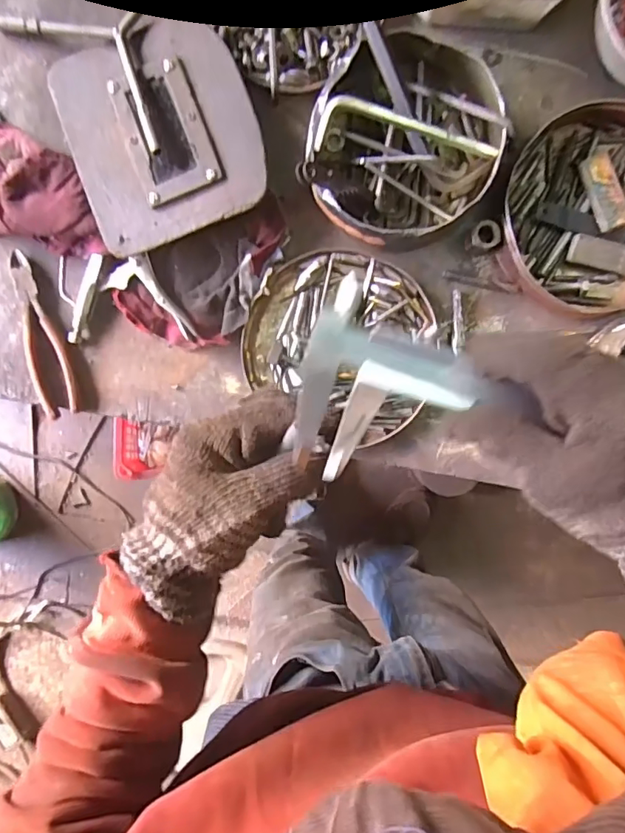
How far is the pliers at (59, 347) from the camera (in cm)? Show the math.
Edges: (10, 257), (57, 417)
Physical size across the line of sight ≈ 17.8 cm
Apparent size = √((57 - 10)² + (417 - 257)²) = 167 px
Focal length ≈ 510 px
Distance = focal length × physical size / apparent size = 510 × 17.8 / 167 = 54.4 cm
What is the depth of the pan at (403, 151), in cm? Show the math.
Edges: (442, 43), (365, 243)
Physical size across the line of sight ≈ 21.1 cm
Apparent size = √((442 - 365)² + (243 - 43)²) = 214 px
Distance = focal length × physical size / apparent size = 510 × 21.1 / 214 = 50.3 cm
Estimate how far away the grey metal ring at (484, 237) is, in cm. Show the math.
Edges: (486, 219), (486, 252)
Physical size across the line of sight ≈ 3.4 cm
Apparent size = 252 - 219 = 33 px
Distance = focal length × physical size / apparent size = 510 × 3.4 / 33 = 52.5 cm
